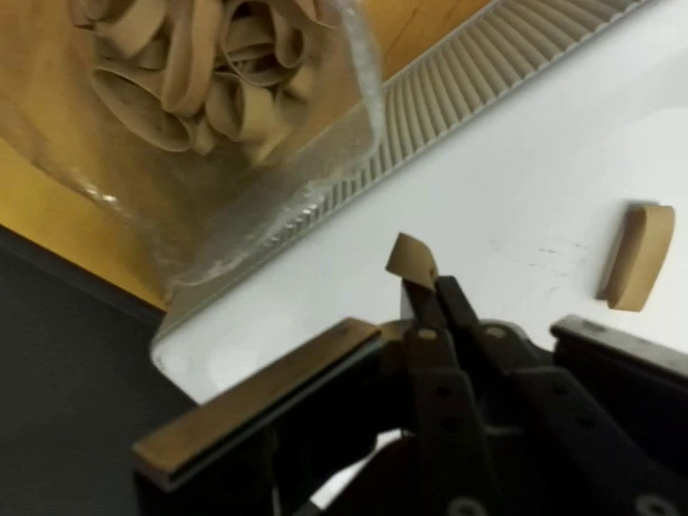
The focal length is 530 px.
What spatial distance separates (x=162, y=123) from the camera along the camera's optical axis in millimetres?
260

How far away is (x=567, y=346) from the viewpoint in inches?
4.84

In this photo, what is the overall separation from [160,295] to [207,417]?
16.97 inches

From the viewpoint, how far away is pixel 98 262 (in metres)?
0.488

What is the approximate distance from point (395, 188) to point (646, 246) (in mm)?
120

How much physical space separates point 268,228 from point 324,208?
9.1cm

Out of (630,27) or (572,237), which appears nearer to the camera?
(630,27)

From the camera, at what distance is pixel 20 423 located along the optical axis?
54.4 centimetres

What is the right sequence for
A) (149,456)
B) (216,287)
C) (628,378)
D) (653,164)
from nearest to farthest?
(149,456)
(628,378)
(653,164)
(216,287)

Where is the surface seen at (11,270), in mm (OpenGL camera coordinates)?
(-314, -12, -497)

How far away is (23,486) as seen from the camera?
1.862 feet

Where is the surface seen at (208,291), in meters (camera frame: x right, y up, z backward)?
(-0.081, -0.020, -0.312)

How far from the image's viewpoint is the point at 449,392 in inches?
3.78

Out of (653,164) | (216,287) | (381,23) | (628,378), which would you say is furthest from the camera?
(381,23)

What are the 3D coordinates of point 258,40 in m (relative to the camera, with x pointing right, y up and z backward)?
(-0.039, 0.099, -0.239)

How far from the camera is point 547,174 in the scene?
0.797 feet

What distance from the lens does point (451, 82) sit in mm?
281

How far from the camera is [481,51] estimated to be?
0.288 meters

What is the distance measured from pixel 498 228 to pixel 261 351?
15.4cm

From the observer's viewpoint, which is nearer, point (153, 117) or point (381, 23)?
point (153, 117)

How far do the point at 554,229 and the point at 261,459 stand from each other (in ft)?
0.685

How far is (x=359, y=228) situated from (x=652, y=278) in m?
0.144

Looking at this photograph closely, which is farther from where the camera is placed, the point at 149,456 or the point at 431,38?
the point at 431,38
